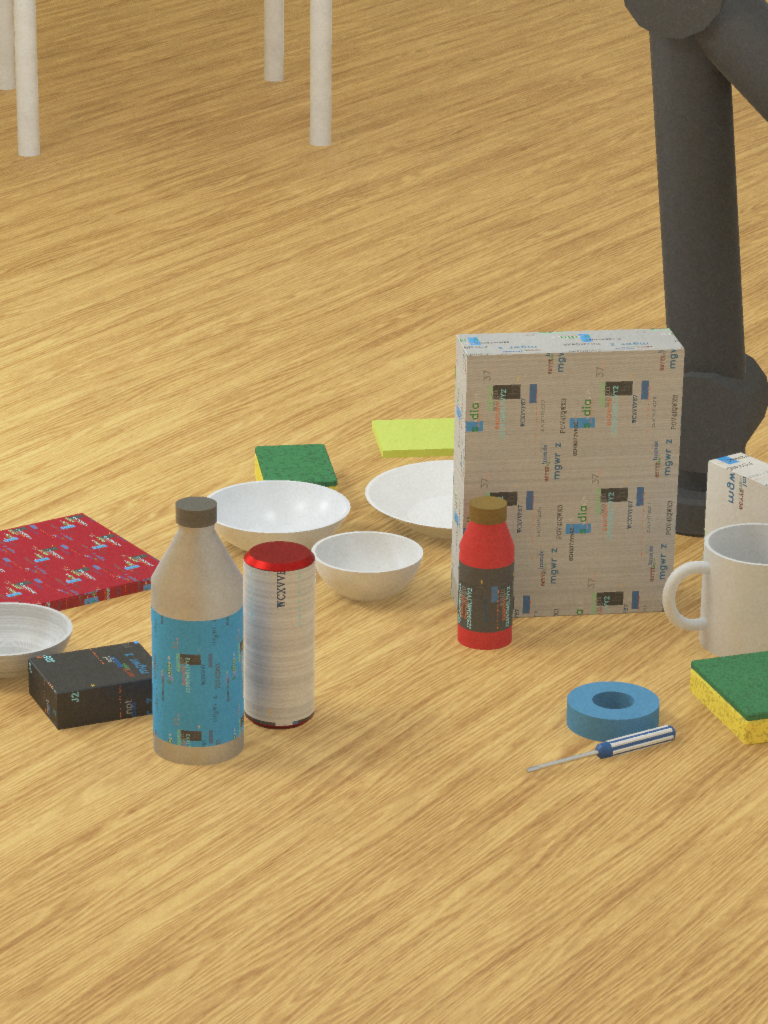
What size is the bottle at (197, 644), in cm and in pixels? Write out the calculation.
Real size ≈ 19.8 cm
Opposite edges: (195, 496), (199, 765)
Size in pixels = √((199 − 195)² + (765 − 496)²) = 269 px
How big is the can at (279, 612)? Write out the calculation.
Real size ≈ 14.1 cm
Opposite edges: (279, 541), (279, 729)
Size in pixels = 729 − 541 = 188 px
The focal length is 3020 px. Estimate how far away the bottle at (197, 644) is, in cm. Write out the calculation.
Depth = focal length × real size ÷ size in pixels = 3020 × 19.8 ÷ 269 = 222.3 cm
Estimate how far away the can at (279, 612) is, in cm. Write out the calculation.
Depth = focal length × real size ÷ size in pixels = 3020 × 14.1 ÷ 188 = 226.5 cm
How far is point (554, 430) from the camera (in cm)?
241.1
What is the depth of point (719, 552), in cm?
243.3
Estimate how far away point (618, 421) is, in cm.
241.5
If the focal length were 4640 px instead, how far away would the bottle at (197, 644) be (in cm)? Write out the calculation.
Depth = focal length × real size ÷ size in pixels = 4640 × 19.8 ÷ 269 = 341.5 cm
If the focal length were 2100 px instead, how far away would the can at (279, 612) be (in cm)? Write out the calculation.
Depth = focal length × real size ÷ size in pixels = 2100 × 14.1 ÷ 188 = 157.5 cm
